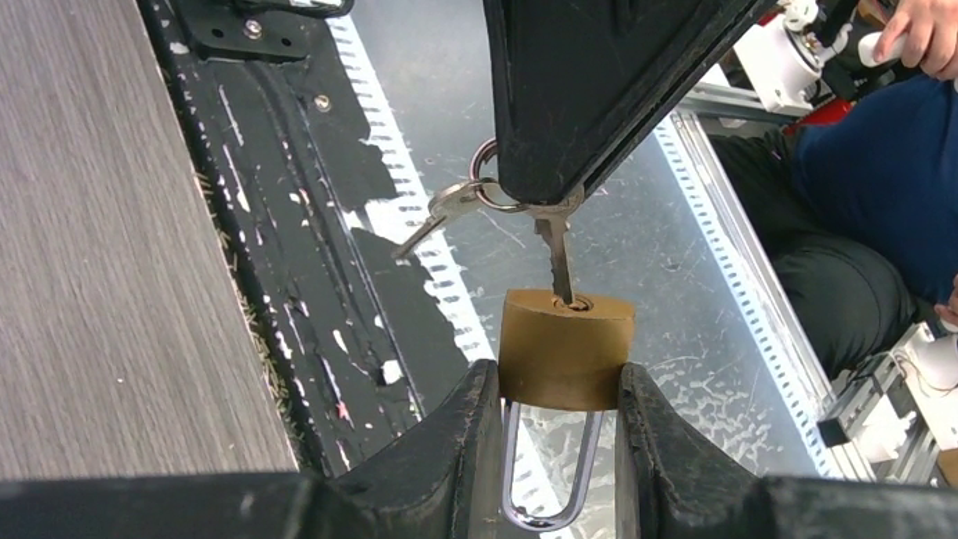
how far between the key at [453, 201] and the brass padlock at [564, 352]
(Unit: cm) 4.1 cm.
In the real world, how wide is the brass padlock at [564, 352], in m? 0.029 m.
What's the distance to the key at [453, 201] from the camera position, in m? 0.117 m.
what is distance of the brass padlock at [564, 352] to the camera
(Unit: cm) 13.2 cm.
